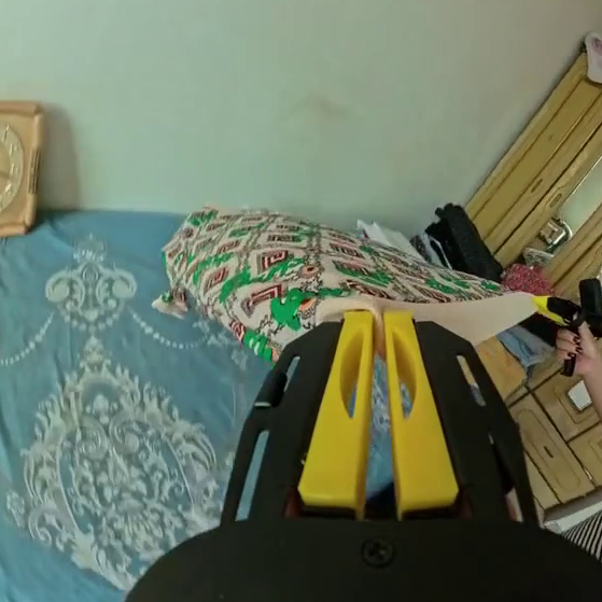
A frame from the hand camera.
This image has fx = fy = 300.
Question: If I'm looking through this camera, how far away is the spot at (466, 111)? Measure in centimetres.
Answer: 132.5 cm

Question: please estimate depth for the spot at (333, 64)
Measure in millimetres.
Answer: 969 mm

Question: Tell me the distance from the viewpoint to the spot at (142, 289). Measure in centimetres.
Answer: 83.3 cm

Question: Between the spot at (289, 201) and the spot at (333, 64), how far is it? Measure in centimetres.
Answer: 62.2 cm

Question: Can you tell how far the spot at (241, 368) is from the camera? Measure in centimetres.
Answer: 76.0 cm

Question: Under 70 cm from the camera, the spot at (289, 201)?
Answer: no

